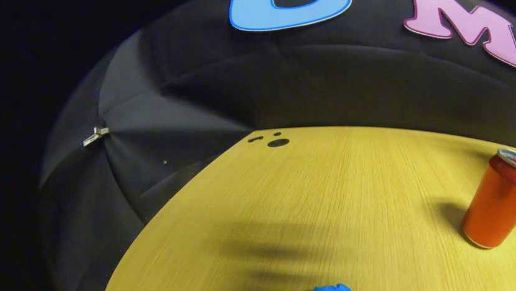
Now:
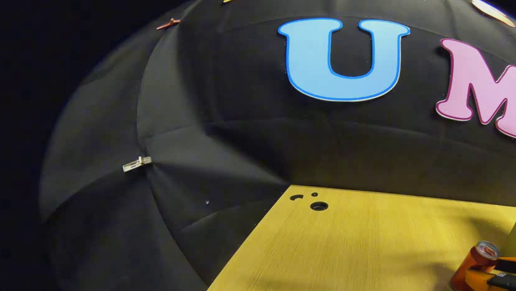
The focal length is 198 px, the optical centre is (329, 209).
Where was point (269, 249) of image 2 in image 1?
[207, 195]
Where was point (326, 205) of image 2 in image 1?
[287, 141]
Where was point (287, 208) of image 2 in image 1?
[240, 151]
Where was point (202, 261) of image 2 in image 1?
hidden
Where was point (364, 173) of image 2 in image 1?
[332, 103]
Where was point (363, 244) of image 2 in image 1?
[324, 178]
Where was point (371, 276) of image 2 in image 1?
[330, 218]
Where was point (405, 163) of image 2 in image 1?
[381, 86]
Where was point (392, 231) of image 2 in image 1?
[369, 162]
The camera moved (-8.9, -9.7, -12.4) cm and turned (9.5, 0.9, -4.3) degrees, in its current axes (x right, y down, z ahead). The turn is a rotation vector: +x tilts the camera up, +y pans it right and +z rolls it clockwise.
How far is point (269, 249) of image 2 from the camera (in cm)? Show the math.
Match in image 1: (207, 195)
Lens distortion: too large to triangulate
Depth ~ 43.5 cm
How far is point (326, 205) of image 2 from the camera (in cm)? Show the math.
Match in image 1: (287, 141)
Lens distortion: too large to triangulate
Depth ~ 60.3 cm
